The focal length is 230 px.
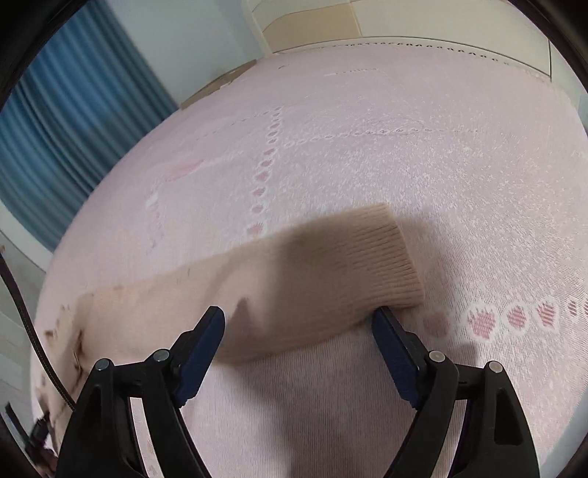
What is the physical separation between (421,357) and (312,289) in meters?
0.072

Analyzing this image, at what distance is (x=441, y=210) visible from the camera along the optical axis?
0.417ft

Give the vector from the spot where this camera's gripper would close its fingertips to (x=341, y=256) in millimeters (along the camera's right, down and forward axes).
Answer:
(24, -33, 3)

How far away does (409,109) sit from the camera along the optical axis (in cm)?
21.1

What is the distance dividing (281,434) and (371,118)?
0.291 metres

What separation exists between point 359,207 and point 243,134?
249 mm

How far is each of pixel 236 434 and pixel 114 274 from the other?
0.266 m

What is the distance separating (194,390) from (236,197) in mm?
179

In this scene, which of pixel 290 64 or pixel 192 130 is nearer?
pixel 192 130

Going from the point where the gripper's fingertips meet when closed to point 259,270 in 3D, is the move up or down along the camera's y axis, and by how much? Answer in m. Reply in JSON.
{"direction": "up", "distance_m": 0.023}

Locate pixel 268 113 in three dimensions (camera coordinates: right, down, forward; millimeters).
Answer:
(-51, -230, 331)

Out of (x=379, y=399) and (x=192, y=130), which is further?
(x=192, y=130)

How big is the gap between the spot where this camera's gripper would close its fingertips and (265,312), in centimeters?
2.0

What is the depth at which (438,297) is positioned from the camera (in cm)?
10.0

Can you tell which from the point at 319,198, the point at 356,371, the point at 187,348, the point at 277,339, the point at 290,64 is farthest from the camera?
the point at 290,64

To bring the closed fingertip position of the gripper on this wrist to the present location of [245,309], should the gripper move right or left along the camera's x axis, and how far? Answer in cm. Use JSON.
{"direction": "left", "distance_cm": 3.4}

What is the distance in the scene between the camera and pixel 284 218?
171 millimetres

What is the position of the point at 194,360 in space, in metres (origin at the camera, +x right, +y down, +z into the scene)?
(-0.039, 0.042, 0.073)

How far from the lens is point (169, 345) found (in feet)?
0.455

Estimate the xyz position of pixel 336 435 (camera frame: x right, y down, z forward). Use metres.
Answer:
(0.018, 0.087, 0.080)

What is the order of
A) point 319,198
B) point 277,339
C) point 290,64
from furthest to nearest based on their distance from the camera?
point 290,64
point 319,198
point 277,339

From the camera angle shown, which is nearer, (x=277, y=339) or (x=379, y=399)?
(x=379, y=399)

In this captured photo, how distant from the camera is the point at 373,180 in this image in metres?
0.162

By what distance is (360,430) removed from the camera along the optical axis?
0.078 meters

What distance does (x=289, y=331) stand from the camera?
11.9 centimetres

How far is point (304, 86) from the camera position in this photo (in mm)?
374

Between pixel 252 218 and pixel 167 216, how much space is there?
143 mm
